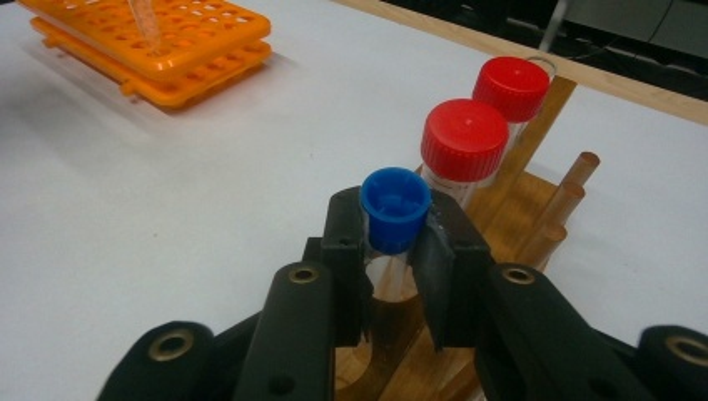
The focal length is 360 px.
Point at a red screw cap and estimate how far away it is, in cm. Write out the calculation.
Position in the image: (465, 132)
Edges: (425, 130), (503, 150)
Apparent size = sqrt((503 - 425)**2 + (150 - 130)**2) = 81 px
Actual size ~ 1.9 cm
Distance = focal length * actual size / apparent size = 360 * 1.9 / 81 = 8.4 cm
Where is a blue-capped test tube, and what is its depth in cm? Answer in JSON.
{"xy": [394, 196], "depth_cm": 9.1}
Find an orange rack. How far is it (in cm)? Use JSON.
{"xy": [207, 47], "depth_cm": 29.5}
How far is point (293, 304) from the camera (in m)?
0.062
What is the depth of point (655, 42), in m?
1.323
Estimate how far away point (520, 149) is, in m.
0.157
